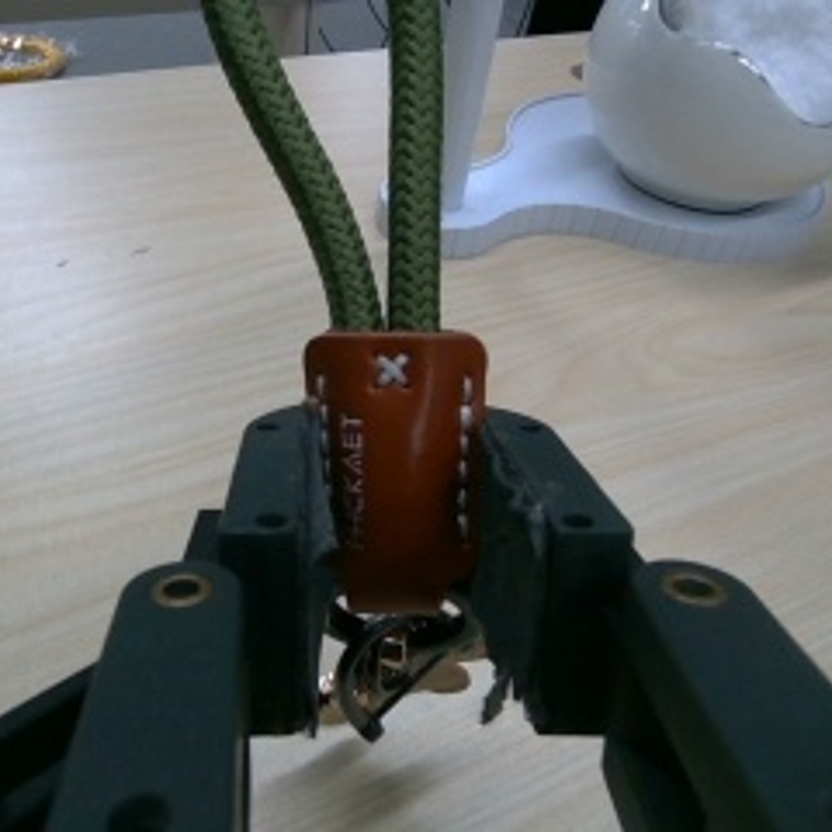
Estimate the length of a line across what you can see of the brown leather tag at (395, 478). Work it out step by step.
True size ≈ 3.6 cm
Opposite edges: (395, 334), (395, 611)
Size in pixels = 611 − 334 = 277 px
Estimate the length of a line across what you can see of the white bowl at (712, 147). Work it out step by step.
True size ≈ 11.7 cm
Opposite edges: (587, 64), (824, 179)
Size in pixels = √((824 − 587)² + (179 − 64)²) = 263 px
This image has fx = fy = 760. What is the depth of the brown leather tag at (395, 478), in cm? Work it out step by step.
Depth = focal length × true size / size in pixels = 760 × 3.6 / 277 = 9.9 cm
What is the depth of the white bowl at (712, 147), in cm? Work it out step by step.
Depth = focal length × true size / size in pixels = 760 × 11.7 / 263 = 33.8 cm
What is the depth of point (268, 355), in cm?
27.9
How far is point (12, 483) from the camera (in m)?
0.226
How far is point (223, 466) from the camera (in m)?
0.239
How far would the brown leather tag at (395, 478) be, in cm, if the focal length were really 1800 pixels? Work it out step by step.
Depth = focal length × true size / size in pixels = 1800 × 3.6 / 277 = 23.4 cm
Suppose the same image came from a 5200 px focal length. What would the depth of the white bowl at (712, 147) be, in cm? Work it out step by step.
Depth = focal length × true size / size in pixels = 5200 × 11.7 / 263 = 231.3 cm
